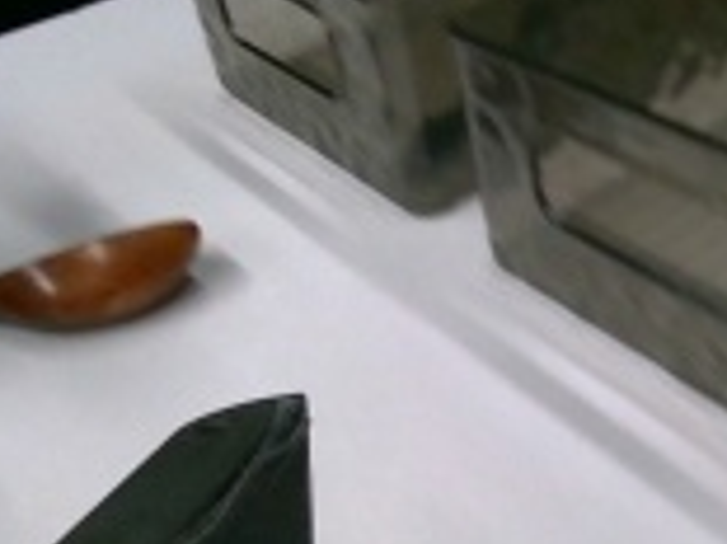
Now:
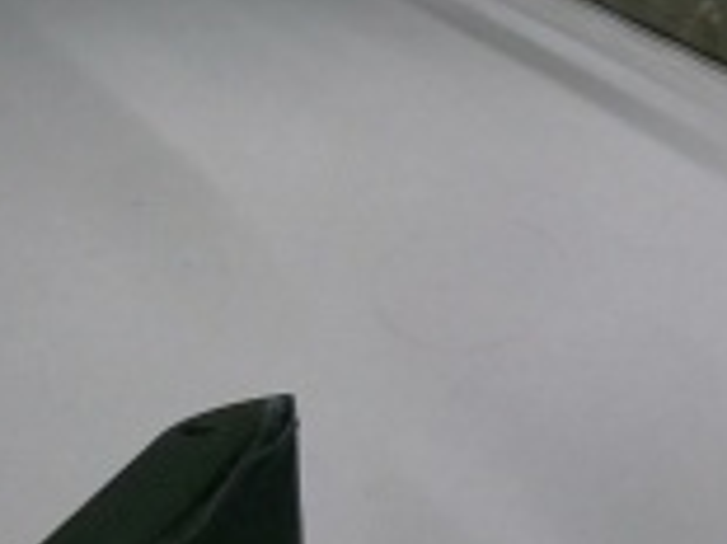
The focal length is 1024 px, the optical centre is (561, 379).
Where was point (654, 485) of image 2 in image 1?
out of view
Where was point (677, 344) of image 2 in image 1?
out of view
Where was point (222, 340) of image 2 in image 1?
out of view
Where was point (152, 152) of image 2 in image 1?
hidden
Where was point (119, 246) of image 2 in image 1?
out of view
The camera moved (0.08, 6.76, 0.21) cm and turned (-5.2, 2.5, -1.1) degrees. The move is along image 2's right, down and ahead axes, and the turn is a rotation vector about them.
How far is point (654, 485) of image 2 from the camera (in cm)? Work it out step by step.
In image 1: out of view, so can't triangulate
Depth by eye ≈ 16.7 cm
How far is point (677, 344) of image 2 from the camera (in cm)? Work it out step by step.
In image 1: out of view, so can't triangulate
Depth by eye ≈ 18.8 cm
